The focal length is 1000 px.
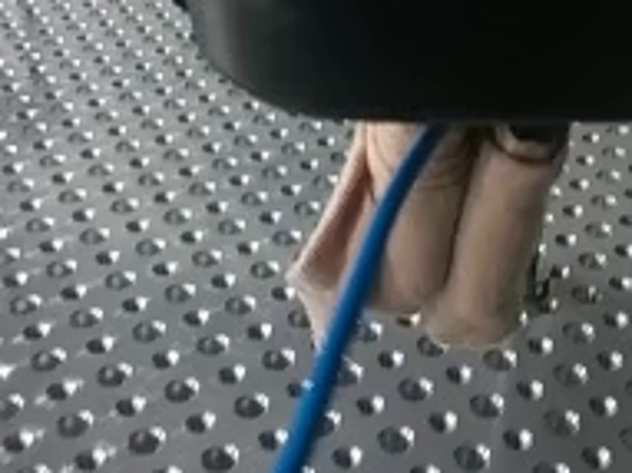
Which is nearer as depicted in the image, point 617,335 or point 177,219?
point 617,335

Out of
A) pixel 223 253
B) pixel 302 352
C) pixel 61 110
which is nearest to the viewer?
pixel 302 352

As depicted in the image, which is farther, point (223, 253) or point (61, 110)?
point (61, 110)

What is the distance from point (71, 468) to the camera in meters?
0.26

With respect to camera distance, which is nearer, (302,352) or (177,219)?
(302,352)

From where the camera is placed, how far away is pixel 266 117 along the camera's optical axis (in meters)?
0.42

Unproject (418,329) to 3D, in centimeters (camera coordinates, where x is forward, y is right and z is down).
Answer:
(30.0, 3.1, 2.8)

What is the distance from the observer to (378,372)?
11.17 inches

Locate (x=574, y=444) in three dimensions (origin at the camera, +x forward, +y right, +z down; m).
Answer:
(0.258, 0.067, 0.054)

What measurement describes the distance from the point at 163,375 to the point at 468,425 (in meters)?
0.09

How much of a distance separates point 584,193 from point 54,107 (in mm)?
220

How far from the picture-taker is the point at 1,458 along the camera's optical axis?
25.9 centimetres

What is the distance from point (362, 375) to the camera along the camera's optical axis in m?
0.28

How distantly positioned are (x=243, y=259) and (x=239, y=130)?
0.09 m

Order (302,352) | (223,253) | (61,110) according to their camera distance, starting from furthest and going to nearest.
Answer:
1. (61,110)
2. (223,253)
3. (302,352)

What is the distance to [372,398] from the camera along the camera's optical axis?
0.28 metres

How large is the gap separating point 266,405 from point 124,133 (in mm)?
169

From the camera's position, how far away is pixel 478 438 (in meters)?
0.26

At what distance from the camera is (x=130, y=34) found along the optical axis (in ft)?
1.62

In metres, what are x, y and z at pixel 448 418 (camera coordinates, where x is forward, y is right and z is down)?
(0.269, 0.036, 0.049)

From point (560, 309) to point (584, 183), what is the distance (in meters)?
0.08

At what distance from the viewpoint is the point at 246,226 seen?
1.151 feet

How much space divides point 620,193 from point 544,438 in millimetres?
136
